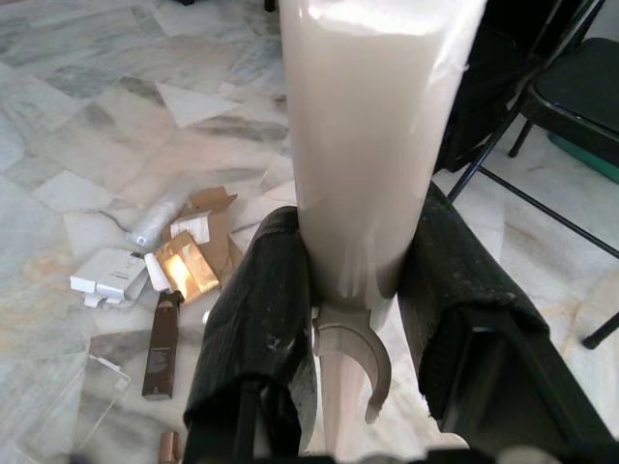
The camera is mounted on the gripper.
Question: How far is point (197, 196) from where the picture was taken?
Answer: Around 0.99 m

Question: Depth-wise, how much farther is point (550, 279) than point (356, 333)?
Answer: Around 0.87 m

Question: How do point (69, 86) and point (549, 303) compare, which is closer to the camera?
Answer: Point (549, 303)

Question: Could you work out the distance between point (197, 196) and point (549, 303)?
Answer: Around 0.88 m

